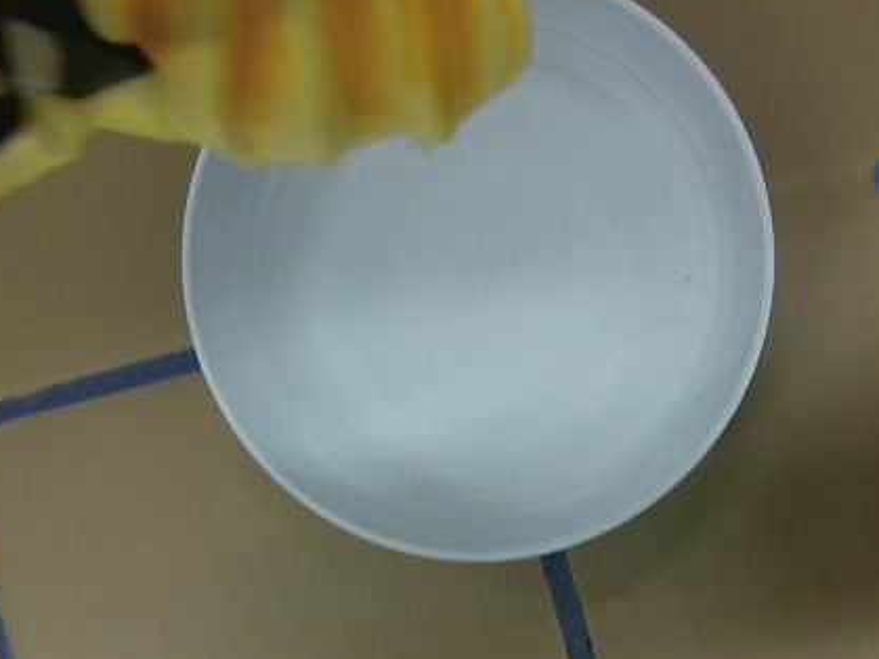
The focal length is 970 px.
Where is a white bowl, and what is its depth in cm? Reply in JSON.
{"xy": [479, 345], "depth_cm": 34.8}
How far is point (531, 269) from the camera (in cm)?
34.0
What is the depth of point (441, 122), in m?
0.20
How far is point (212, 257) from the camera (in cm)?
34.0
